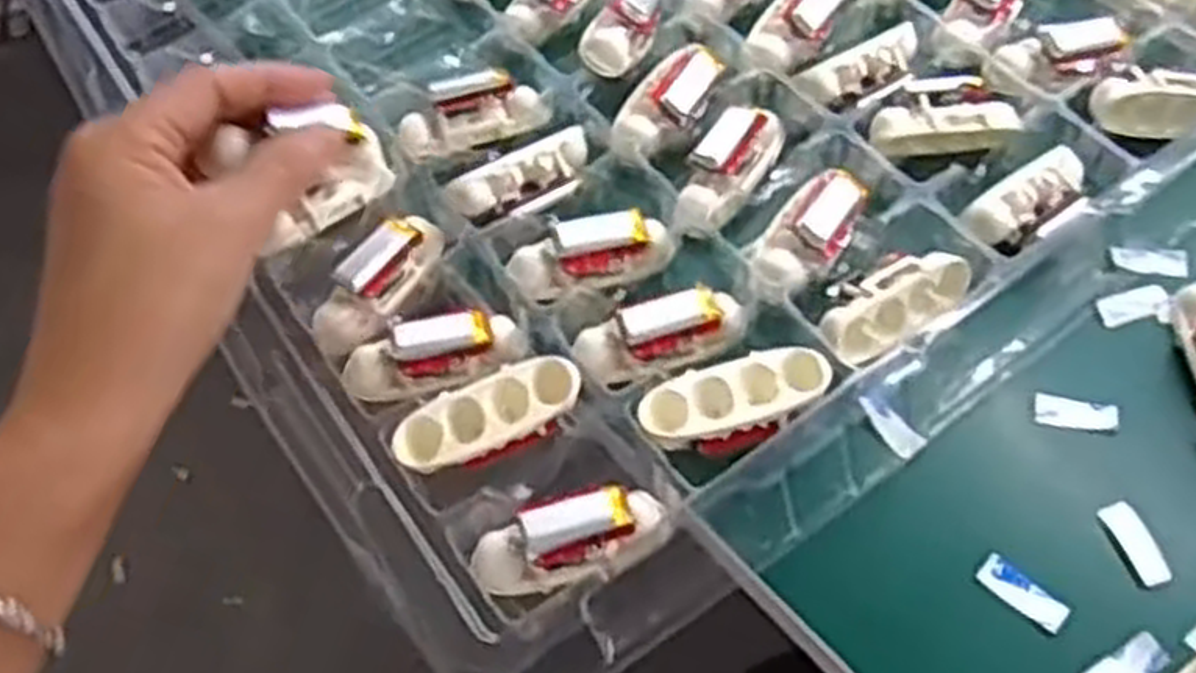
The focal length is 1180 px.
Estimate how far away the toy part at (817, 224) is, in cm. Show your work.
Endpoints: (851, 173), (769, 291)
Actual size ~ 5.3 cm
Size in the image = sqrt((851 - 769)**2 + (291 - 173)**2) = 144 px
Depth = focal length * actual size / size in the image = 1180 * 5.3 / 144 = 43.4 cm
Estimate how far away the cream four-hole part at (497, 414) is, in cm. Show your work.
Endpoints: (392, 455), (581, 376)
Actual size ~ 7.0 cm
Size in the image = sqrt((581 - 392)**2 + (455 - 376)**2) = 205 px
Depth = focal length * actual size / size in the image = 1180 * 7.0 / 205 = 40.3 cm
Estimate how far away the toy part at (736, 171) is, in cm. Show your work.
Endpoints: (769, 109), (682, 232)
Actual size ~ 5.9 cm
Size in the image = sqrt((769 - 682)**2 + (232 - 109)**2) = 151 px
Depth = focal length * actual size / size in the image = 1180 * 5.9 / 151 = 46.1 cm
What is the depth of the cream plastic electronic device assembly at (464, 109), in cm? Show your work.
Endpoints: (395, 142), (539, 93)
Actual size ~ 6.3 cm
Size in the image = sqrt((539 - 395)**2 + (142 - 93)**2) = 152 px
Depth = focal length * actual size / size in the image = 1180 * 6.3 / 152 = 48.9 cm
